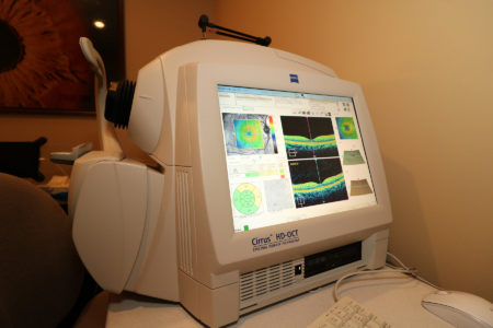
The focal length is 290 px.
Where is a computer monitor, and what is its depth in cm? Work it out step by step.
Pixel: (291, 155)
Edges: (222, 124), (375, 196)
Size in pixels = √((375 - 222)² + (196 - 124)²) = 169 px
Real size ≈ 31.5 cm
Depth = focal length × real size / size in pixels = 290 × 31.5 / 169 = 54.1 cm
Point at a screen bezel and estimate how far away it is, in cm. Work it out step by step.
Pixel: (218, 177)
Edges: (185, 68), (341, 243)
Size in pixels = √((341 - 185)² + (243 - 68)²) = 234 px
Real size ≈ 38.0 cm
Depth = focal length × real size / size in pixels = 290 × 38.0 / 234 = 47.1 cm
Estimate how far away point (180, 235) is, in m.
0.50
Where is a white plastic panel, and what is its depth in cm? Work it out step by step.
Pixel: (111, 220)
Edges: (104, 288), (116, 162)
Size in pixels = √((116 - 104)² + (288 - 162)²) = 127 px
Real size ≈ 21.4 cm
Depth = focal length × real size / size in pixels = 290 × 21.4 / 127 = 48.9 cm
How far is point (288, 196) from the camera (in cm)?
52.9
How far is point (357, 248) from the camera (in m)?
0.64
